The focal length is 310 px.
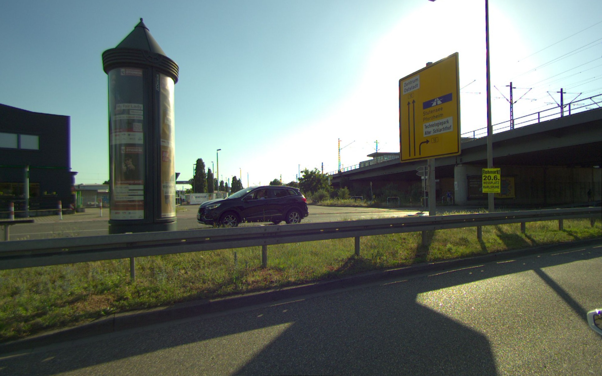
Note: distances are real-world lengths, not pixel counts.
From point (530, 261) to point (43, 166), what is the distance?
2979 cm

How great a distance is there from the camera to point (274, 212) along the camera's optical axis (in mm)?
12059

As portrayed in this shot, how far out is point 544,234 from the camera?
815 centimetres

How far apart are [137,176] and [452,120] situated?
894 cm

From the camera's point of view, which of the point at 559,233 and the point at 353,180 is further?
the point at 353,180

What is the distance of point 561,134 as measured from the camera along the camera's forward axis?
25.4 m

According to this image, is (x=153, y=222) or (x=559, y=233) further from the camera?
(x=559, y=233)

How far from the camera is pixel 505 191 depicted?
38.9 metres

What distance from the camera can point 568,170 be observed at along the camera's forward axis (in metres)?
42.8

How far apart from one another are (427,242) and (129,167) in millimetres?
7132

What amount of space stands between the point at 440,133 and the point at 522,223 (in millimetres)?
4247

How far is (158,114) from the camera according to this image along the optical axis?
7449 mm

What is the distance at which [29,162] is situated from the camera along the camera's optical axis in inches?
898

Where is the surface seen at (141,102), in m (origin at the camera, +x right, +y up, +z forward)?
(-3.74, 1.94, 7.13)

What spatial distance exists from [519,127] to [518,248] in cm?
2488

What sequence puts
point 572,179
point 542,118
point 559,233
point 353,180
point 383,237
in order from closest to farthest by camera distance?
1. point 383,237
2. point 559,233
3. point 542,118
4. point 572,179
5. point 353,180

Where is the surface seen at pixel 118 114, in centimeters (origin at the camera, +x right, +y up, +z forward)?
(-427, 167, 711)

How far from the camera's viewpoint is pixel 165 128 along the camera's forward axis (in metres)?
7.70

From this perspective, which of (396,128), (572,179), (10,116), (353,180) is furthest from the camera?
(353,180)

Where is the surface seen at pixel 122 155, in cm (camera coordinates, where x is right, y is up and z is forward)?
(-415, 76, 707)

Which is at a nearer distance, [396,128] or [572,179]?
[396,128]

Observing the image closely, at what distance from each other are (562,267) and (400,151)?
6.47 m

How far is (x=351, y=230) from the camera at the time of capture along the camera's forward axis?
5.73 meters
